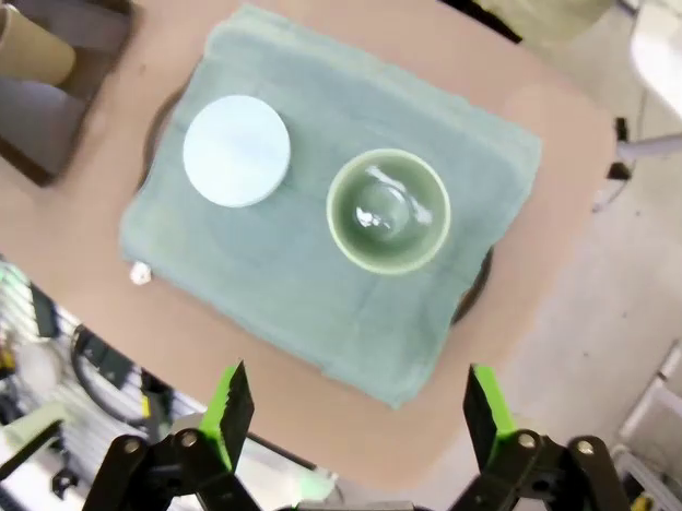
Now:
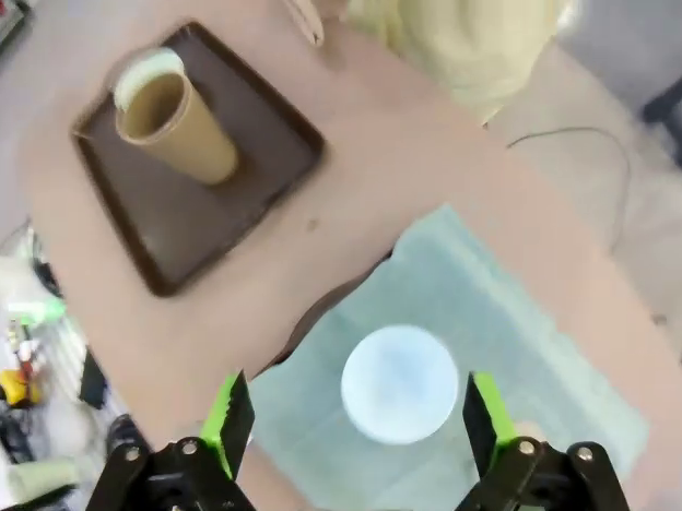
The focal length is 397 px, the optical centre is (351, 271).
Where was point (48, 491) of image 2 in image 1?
[41, 431]
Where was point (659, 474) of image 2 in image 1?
[577, 188]
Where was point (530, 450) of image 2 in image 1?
on the gripper
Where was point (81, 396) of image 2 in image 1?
[40, 335]
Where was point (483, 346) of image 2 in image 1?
[312, 98]
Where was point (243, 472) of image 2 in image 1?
[155, 307]
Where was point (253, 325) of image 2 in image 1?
[119, 170]
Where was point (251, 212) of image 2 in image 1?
[95, 84]
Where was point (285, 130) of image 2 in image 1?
[105, 13]
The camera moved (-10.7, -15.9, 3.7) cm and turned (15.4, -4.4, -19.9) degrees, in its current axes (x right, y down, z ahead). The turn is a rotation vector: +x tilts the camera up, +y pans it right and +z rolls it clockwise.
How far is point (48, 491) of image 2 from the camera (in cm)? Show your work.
Same point in image 1: (41, 431)
Lens distortion: too large to triangulate
Depth by eye: about 46.9 cm
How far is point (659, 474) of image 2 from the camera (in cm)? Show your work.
Same point in image 1: (577, 188)
Lens distortion: too large to triangulate
Depth by eye: about 36.5 cm
